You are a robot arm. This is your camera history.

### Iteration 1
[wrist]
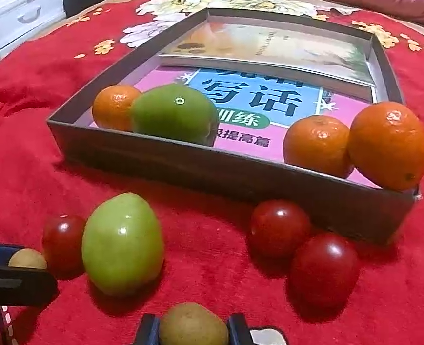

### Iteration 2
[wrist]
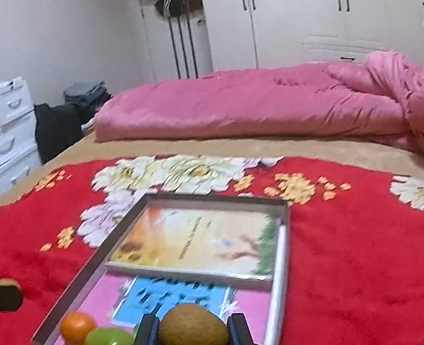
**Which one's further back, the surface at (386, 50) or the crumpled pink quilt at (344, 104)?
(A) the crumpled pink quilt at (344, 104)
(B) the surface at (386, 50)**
(B) the surface at (386, 50)

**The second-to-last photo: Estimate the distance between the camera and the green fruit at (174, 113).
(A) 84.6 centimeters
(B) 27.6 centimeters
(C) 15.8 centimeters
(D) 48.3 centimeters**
(C) 15.8 centimeters

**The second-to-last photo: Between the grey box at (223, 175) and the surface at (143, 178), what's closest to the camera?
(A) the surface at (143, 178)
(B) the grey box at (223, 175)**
(B) the grey box at (223, 175)

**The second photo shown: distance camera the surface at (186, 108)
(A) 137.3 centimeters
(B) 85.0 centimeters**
(B) 85.0 centimeters

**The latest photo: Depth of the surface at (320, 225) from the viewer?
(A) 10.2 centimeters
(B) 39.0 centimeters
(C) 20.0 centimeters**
(B) 39.0 centimeters

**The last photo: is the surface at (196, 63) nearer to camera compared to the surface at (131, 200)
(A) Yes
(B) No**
(B) No

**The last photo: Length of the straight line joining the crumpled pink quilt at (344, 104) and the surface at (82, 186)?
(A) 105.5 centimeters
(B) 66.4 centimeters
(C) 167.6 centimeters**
(B) 66.4 centimeters

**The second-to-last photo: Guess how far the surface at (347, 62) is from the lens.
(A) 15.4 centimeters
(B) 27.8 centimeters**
(B) 27.8 centimeters

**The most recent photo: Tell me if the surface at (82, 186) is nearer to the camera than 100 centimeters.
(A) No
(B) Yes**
(B) Yes

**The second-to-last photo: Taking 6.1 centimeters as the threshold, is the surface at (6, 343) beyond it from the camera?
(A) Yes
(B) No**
(A) Yes

